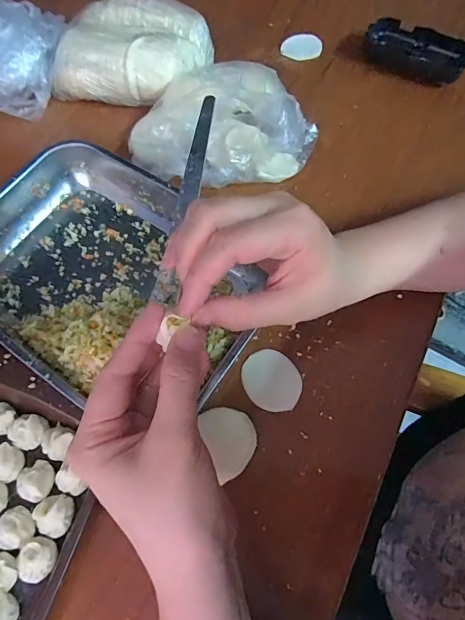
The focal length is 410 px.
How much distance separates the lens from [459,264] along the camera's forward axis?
12.56 inches

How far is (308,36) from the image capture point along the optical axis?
50.5cm

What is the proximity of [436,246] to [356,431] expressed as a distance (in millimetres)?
145

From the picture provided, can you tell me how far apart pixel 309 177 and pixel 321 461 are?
263 mm

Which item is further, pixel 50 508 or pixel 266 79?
pixel 266 79

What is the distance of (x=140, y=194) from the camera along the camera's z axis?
37.0cm

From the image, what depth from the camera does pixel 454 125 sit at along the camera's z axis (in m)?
0.48

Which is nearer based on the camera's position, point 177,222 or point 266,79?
point 177,222

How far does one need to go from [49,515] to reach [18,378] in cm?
9.8

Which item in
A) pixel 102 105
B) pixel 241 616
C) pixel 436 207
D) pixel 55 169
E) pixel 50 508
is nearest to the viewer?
pixel 241 616

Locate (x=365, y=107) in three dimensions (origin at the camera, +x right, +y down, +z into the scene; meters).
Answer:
(0.142, -0.222, 0.467)

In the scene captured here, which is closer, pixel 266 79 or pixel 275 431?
pixel 275 431

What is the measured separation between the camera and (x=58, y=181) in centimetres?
38.2

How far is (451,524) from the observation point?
276 millimetres

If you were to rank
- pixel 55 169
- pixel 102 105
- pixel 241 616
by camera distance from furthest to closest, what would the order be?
pixel 102 105
pixel 55 169
pixel 241 616

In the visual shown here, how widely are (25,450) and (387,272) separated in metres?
0.29

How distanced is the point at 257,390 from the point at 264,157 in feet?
0.72

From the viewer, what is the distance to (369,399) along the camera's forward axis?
0.33 metres

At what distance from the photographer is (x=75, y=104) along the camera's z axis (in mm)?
455

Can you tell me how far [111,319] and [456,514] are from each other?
0.856ft

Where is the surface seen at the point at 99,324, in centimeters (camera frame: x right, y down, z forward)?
(-9.7, 1.0, 28.8)

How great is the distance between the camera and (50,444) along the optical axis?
0.28 meters

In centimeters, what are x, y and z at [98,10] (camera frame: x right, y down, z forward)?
(-15.0, -33.2, 44.5)
